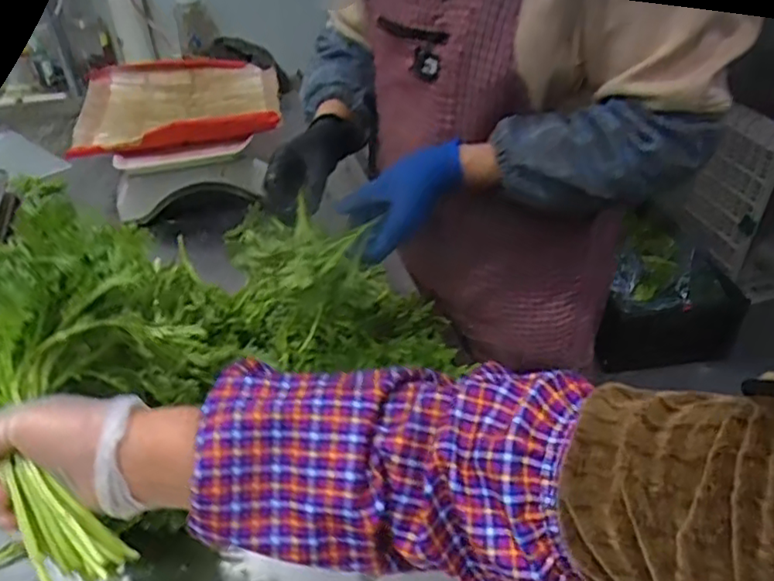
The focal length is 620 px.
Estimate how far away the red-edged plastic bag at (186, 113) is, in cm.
110.3
